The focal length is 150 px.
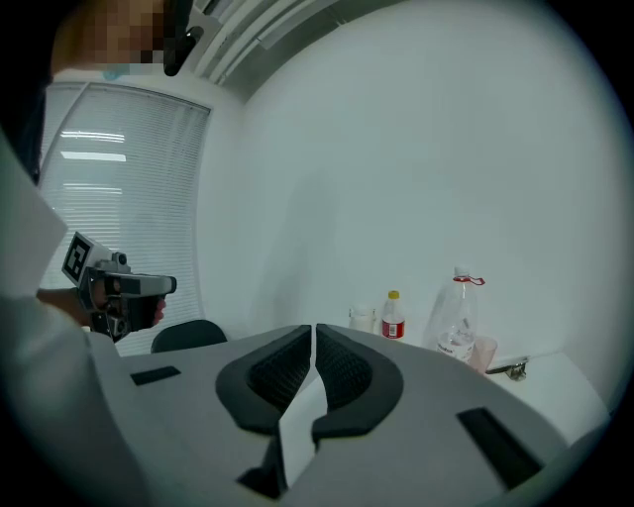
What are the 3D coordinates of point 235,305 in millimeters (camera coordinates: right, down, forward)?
(-551, 368, 901)

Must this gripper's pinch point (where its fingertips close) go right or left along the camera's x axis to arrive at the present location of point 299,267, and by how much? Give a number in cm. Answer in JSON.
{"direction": "left", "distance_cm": 6.8}

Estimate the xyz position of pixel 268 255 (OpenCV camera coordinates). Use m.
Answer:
(-0.245, 0.026, 0.738)

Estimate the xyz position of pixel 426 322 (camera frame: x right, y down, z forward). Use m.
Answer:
(0.321, 0.211, 0.359)

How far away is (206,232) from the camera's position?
844mm

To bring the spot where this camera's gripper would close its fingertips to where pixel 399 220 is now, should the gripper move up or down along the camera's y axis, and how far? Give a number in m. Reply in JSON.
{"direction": "up", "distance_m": 0.142}

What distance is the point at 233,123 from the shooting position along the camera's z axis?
3.201ft

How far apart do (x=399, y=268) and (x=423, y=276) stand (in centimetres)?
7.1

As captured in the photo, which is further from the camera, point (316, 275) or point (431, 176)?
point (316, 275)

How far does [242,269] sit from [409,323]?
0.911 meters

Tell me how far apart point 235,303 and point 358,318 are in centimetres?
85.0

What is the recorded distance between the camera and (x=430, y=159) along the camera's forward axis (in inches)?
13.05

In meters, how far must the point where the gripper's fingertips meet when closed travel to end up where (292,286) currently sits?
0.562

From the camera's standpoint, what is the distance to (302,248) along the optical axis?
24.18 inches

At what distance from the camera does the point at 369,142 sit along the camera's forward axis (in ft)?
1.416

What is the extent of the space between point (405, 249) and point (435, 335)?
0.277m

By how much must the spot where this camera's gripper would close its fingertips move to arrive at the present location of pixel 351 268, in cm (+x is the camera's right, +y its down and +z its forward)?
(12.1, 0.8, 38.8)

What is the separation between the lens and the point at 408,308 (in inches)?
15.32

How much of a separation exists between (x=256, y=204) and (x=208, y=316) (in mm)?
769

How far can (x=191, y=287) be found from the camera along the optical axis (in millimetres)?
749

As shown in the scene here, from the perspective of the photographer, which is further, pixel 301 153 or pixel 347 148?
pixel 301 153

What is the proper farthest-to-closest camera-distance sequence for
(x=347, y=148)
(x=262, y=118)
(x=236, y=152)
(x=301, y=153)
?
(x=236, y=152) > (x=262, y=118) > (x=301, y=153) > (x=347, y=148)

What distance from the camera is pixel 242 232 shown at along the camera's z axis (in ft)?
2.901

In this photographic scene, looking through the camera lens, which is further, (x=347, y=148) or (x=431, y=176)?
(x=347, y=148)

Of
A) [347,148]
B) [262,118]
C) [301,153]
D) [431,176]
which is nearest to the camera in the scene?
[431,176]

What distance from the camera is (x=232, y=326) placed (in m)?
0.852

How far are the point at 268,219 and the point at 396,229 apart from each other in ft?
1.932
